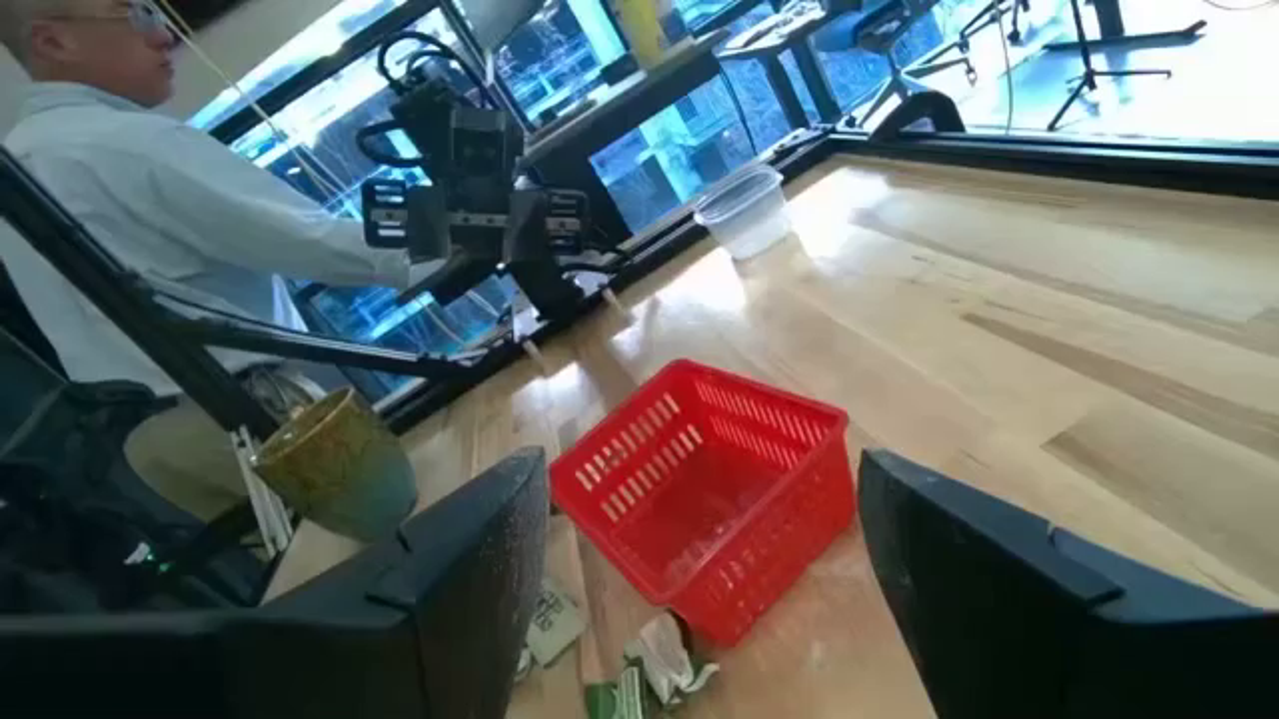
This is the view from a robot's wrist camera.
Which direction, right or left, would a robot push the brown mug to get it to the basket at (704, 486)?
Right.
Robot gripper fingers open to 0.076 m: is the basket at (704, 486) narrow enough to fit between them?
No.
